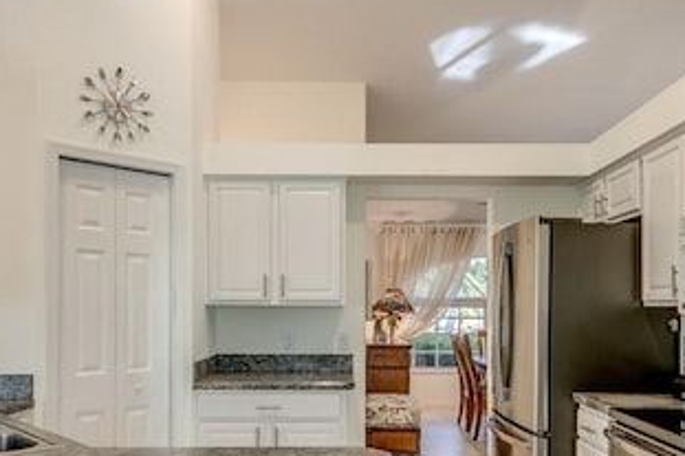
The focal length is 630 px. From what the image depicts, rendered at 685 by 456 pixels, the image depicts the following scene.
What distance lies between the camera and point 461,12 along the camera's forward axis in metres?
4.14

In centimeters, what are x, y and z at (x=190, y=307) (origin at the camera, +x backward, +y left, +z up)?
(-337, 82, -44)

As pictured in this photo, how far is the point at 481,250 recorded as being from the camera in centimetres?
854

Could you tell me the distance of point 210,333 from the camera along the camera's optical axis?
394cm

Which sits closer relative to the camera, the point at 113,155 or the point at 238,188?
the point at 113,155

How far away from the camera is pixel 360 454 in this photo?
1.64m

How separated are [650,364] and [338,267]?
70.7 inches

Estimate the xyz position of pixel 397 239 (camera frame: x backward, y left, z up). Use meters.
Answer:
(-8.59, -0.75, -0.19)

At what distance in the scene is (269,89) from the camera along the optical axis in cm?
500

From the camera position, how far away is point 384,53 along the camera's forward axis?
4633 mm

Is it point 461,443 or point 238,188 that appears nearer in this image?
point 238,188

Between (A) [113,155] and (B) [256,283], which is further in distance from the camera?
(B) [256,283]

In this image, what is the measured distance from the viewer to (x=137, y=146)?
10.4 feet

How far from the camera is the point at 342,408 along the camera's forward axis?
345 cm

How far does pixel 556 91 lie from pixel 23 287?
175 inches

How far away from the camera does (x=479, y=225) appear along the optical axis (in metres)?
8.55

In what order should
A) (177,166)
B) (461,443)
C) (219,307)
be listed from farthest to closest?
(461,443) > (219,307) > (177,166)

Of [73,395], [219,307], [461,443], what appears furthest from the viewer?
[461,443]

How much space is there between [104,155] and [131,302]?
0.73 m

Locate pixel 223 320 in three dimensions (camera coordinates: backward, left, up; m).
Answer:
(-4.10, 0.78, -0.62)

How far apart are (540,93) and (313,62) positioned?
2.06 m

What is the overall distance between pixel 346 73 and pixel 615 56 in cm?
196

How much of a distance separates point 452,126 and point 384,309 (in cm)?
246
